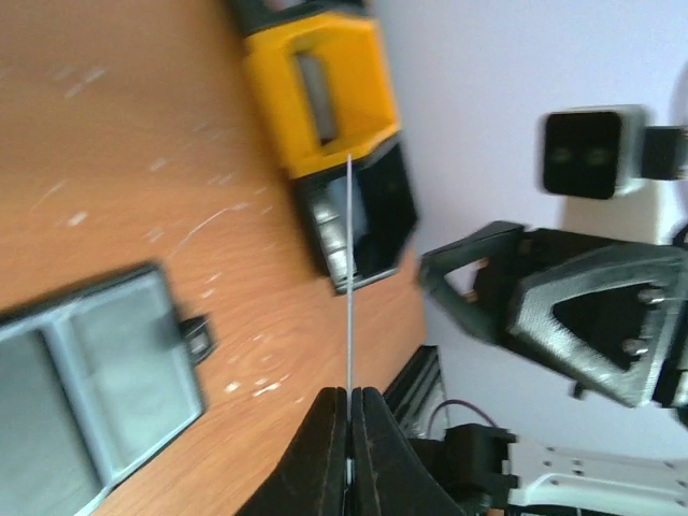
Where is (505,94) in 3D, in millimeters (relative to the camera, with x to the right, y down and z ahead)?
(278, -278, 702)

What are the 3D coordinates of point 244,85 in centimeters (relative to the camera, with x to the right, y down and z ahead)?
(-8.4, -15.3, 36.8)

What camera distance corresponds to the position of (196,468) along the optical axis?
26.9 cm

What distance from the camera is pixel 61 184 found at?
215mm

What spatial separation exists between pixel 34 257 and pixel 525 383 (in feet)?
2.55

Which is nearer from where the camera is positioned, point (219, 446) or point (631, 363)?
point (631, 363)

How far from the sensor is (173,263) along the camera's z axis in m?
0.27

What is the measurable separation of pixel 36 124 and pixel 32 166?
0.073 ft

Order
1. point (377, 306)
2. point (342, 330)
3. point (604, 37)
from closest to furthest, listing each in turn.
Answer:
point (342, 330) < point (377, 306) < point (604, 37)

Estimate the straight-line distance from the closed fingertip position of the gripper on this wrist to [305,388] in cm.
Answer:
31.5

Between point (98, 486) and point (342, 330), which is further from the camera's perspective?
point (342, 330)

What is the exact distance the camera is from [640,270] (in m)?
0.16

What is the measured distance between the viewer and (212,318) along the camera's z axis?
11.77 inches

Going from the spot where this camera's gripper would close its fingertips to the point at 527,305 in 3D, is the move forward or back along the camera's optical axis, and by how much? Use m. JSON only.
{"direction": "forward", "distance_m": 0.046}

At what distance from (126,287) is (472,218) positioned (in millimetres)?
637

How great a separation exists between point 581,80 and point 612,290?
626 mm

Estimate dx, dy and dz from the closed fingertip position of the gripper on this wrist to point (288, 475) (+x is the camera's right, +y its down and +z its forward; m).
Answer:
(-0.009, -0.005, -0.037)

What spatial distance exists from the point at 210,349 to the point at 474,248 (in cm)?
17.1

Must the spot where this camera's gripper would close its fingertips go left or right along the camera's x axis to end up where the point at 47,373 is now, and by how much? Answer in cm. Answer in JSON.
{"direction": "left", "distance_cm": 13.5}

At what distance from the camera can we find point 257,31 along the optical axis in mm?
330

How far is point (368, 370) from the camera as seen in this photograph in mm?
529

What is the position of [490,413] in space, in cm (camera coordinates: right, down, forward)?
(28.7, 29.4, 80.0)

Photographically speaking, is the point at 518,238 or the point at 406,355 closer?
the point at 518,238

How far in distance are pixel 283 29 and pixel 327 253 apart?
0.19 m

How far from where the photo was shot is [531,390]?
0.76 metres

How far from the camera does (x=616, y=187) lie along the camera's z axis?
192 mm

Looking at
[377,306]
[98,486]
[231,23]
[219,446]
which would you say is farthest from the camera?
[377,306]
